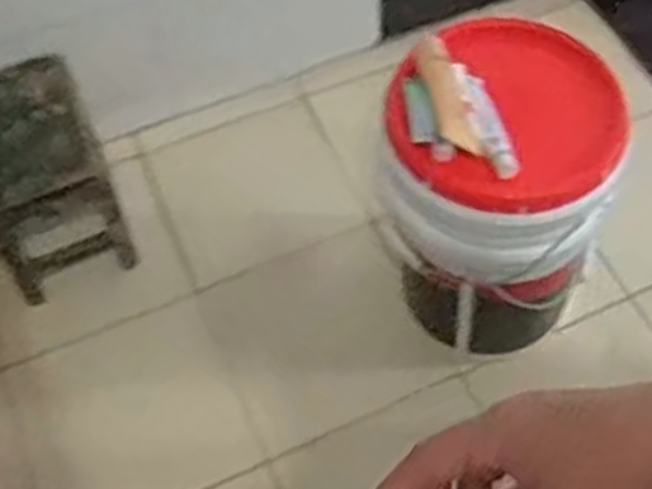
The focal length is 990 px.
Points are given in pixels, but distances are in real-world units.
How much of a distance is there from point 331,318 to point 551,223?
50.5cm

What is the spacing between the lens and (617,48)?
6.104 ft

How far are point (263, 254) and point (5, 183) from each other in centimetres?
41.6

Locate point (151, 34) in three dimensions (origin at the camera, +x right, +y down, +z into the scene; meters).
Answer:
(-0.294, -0.355, 1.690)

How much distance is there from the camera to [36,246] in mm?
1501

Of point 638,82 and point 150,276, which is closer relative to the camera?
point 150,276

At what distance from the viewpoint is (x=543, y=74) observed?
124.1cm

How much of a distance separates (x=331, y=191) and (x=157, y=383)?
1.330ft

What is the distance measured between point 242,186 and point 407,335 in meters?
0.36

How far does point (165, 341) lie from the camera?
1535mm

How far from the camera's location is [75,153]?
1446 mm

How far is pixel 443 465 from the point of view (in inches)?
16.36

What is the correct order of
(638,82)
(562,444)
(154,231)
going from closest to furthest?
(562,444) → (154,231) → (638,82)

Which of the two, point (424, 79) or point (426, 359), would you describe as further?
point (426, 359)

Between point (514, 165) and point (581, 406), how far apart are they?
2.431 feet

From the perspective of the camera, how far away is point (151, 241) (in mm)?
1628

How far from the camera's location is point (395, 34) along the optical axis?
174.7 centimetres

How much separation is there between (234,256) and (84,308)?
24.4 cm

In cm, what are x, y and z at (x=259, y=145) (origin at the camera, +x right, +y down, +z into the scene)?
(-10.8, -16.2, 162.7)

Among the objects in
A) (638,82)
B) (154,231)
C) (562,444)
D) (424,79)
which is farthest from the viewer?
(638,82)

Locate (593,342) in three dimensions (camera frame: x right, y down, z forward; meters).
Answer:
(0.418, 0.155, 1.542)

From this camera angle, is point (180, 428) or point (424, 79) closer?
point (424, 79)

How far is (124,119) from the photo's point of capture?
1.73 m
